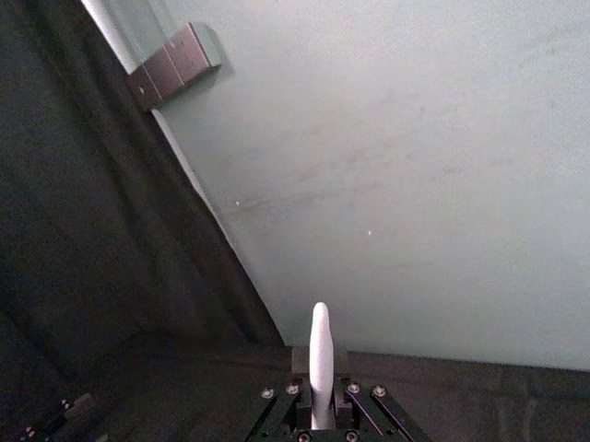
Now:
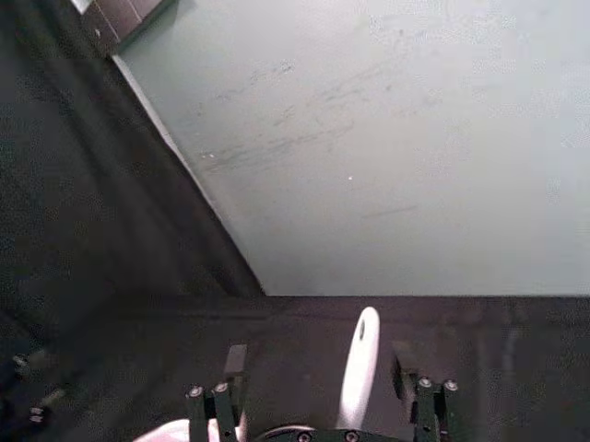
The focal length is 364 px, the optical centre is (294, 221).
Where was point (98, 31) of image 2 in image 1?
[142, 90]
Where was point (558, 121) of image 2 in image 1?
[565, 194]
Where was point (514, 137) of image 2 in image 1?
[525, 206]
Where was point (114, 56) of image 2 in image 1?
[154, 111]
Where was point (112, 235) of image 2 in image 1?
[139, 274]
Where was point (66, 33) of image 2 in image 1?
[113, 90]
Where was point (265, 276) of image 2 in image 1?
[281, 318]
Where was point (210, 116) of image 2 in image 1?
[239, 168]
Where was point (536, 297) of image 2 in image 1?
[550, 369]
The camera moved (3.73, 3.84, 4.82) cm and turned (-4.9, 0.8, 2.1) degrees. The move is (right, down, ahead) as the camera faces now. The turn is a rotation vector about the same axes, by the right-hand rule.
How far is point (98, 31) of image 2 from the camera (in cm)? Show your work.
In image 1: (142, 90)
Lens distortion: small
Corrected for the turn = (142, 90) rotated by (4.9, -0.8, -2.1) degrees = (125, 59)
Shift in y = 59 − 31 = 28 px
Pixels from centre = 59 − 221 = -162 px
Depth = (focal length × move down − pixels from centre × move ahead) ÷ shift = (364 × 3.84 − (-162) × 4.82) ÷ 28 = (1397.76 − (-780.84)) ÷ 28 = 2178.6 ÷ 28 = 77.8 cm
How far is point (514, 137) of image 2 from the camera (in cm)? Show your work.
In image 1: (525, 206)
Lens distortion: small
Corrected for the turn = (525, 206) rotated by (4.9, -0.8, -2.1) degrees = (519, 167)
Shift in y = 167 − 137 = 30 px
Pixels from centre = 167 − 221 = -54 px
Depth = (focal length × move down − pixels from centre × move ahead) ÷ shift = (364 × 3.84 − (-54) × 4.82) ÷ 30 = (1397.76 − (-260.28)) ÷ 30 = 1658.04 ÷ 30 = 55.3 cm
